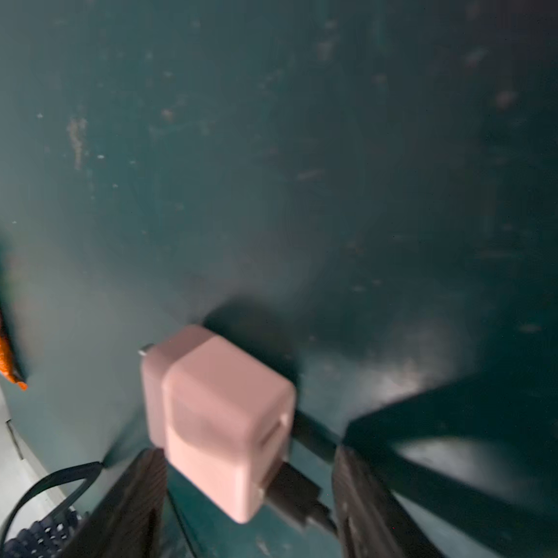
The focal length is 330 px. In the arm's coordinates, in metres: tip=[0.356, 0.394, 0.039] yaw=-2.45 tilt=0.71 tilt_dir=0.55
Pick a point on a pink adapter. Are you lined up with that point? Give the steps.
Pink adapter: at (219, 402)
Where the gripper would land if it went straight down: (239, 471)
Gap right in the image ~ -0.006 m
Gap up in the image ~ 0.021 m
Image right, in the arm's axes = (cos(yaw), sin(yaw)) = (cos(-2.45), sin(-2.45)) = (-0.770, -0.638)
Image up, in the arm's axes = (-sin(yaw), cos(yaw)) = (0.638, -0.770)
Move = gap right * image right + gap up * image up = -0.006 * (-0.770, -0.638) + 0.021 * (0.638, -0.770) = (0.018, -0.012) m
Goal = tip + move = (0.356, 0.394) + (0.018, -0.012) = (0.374, 0.382) m
Length of the move = sqrt(0.018**2 + (-0.012)**2) = 0.022 m
Lined up (within 0.02 m)? 0.022 >= 0.02, so no
